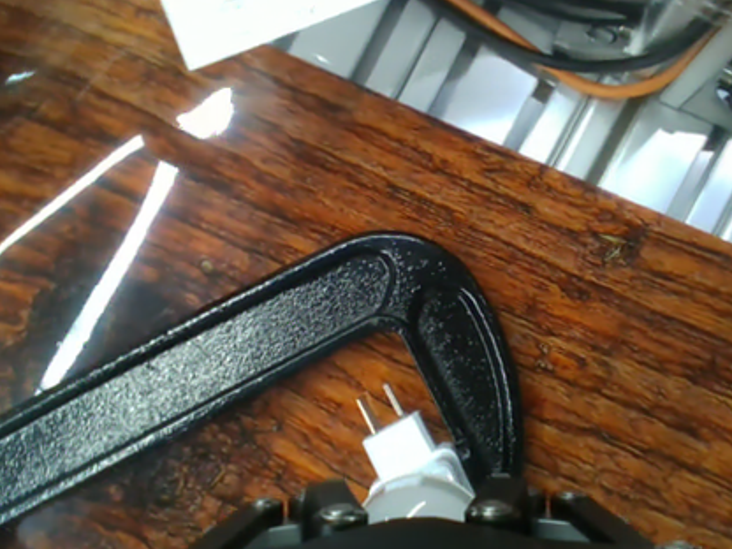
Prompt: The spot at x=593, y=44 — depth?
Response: It's about 34.6 centimeters away.

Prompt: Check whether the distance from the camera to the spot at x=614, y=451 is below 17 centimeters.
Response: No

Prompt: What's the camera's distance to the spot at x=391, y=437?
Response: Somewhere near 34.6 centimeters.

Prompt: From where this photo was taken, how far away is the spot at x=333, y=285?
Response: Estimated at 35.7 centimeters.

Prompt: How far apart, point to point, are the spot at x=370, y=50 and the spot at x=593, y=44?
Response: Roughly 10.2 centimeters.

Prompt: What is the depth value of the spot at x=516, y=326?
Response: The camera is 35.6 centimeters from the spot at x=516, y=326.

